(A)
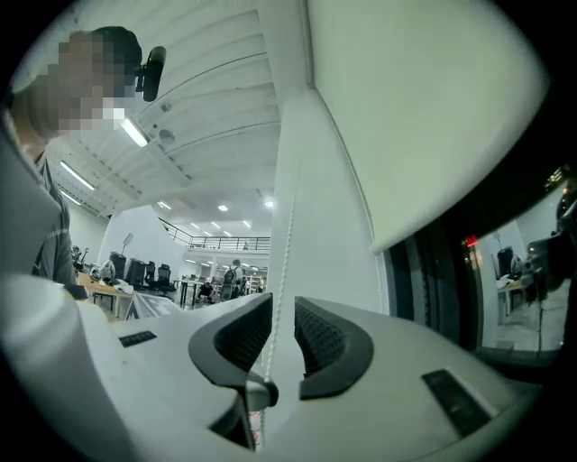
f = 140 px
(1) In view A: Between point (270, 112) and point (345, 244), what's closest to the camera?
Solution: Point (345, 244).
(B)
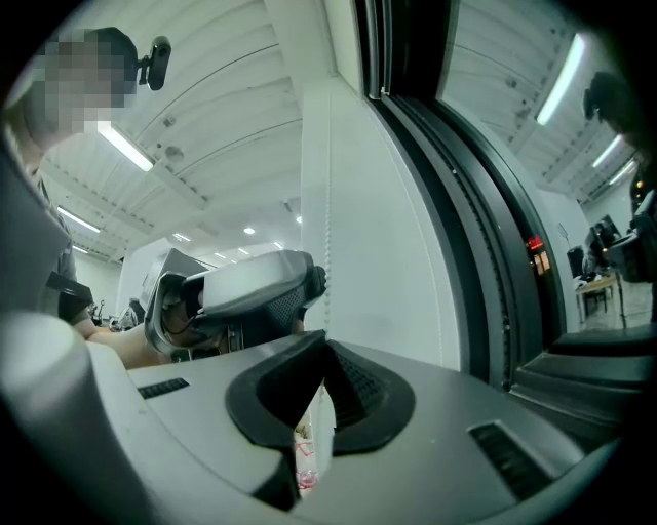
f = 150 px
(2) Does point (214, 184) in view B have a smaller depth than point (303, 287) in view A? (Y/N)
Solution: N.
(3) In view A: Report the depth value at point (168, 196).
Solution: 7.0 ft.
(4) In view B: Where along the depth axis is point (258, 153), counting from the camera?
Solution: 4.6 ft.
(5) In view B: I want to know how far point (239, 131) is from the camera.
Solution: 3.7 ft.
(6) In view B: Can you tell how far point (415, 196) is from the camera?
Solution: 0.9 ft.
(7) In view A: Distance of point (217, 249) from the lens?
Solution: 13.0 ft.
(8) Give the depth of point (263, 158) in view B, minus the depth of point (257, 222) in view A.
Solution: -6.9 ft.
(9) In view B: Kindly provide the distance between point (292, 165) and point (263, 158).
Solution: 1.1 ft.
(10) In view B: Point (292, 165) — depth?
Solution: 5.4 ft.
